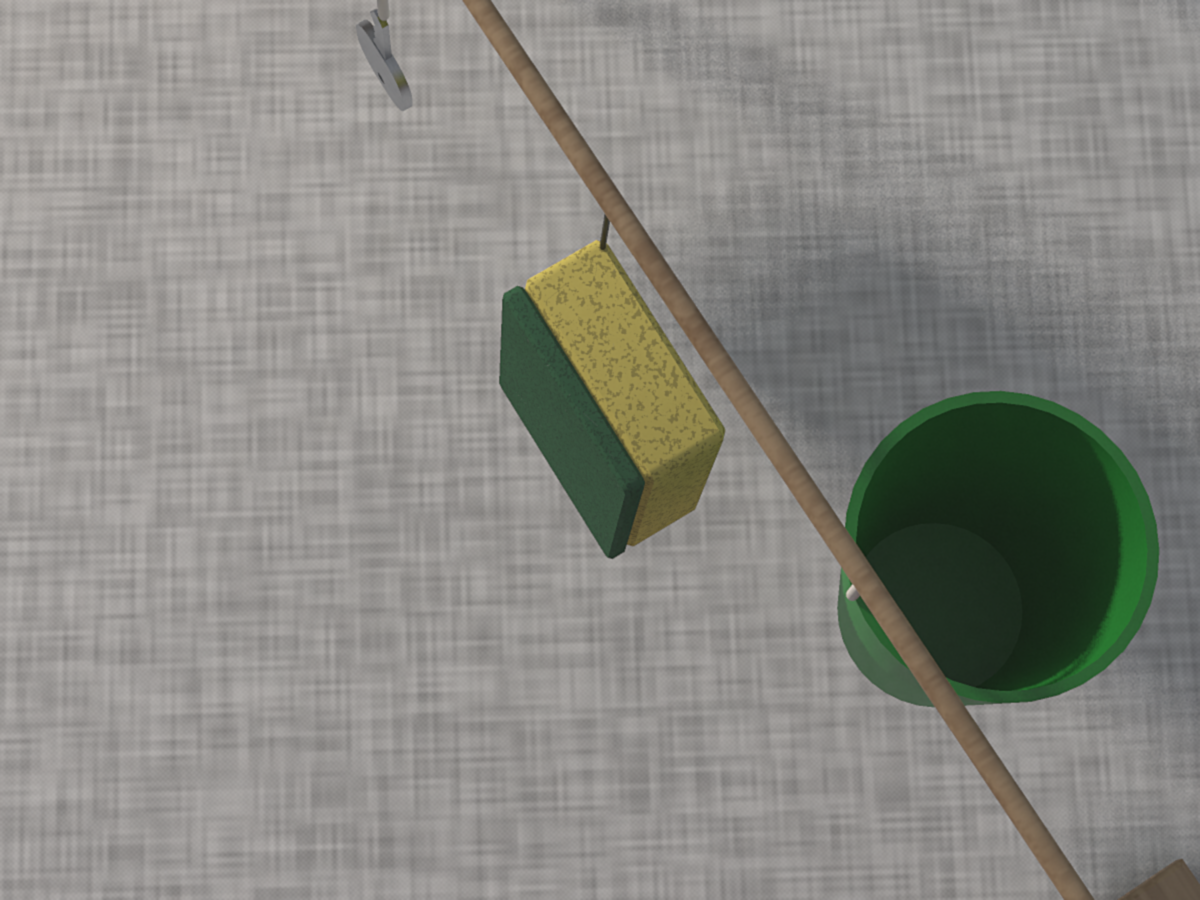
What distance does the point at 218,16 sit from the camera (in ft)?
2.939

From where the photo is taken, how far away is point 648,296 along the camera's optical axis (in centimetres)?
88.2

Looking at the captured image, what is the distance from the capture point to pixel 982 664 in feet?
2.471

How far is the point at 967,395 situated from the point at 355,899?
278 mm

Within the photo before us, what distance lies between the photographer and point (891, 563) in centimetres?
75.8

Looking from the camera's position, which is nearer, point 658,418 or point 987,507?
point 658,418

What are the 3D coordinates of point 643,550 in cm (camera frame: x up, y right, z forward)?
(-3.2, 1.4, 86.3)

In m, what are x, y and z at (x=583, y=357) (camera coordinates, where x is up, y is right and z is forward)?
(0.023, -0.004, 0.688)

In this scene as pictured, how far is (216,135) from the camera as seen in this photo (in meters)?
0.887

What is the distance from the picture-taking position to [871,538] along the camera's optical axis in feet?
2.439

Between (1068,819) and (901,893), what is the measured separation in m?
0.058

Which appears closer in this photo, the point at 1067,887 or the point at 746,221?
the point at 1067,887

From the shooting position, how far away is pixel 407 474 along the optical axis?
34.06 inches

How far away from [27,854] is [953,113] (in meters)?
0.381

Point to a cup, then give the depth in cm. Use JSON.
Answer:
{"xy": [1000, 549], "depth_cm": 75.8}

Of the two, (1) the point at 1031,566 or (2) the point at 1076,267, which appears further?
(2) the point at 1076,267

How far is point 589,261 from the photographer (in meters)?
0.693

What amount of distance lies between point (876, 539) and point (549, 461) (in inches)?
3.76
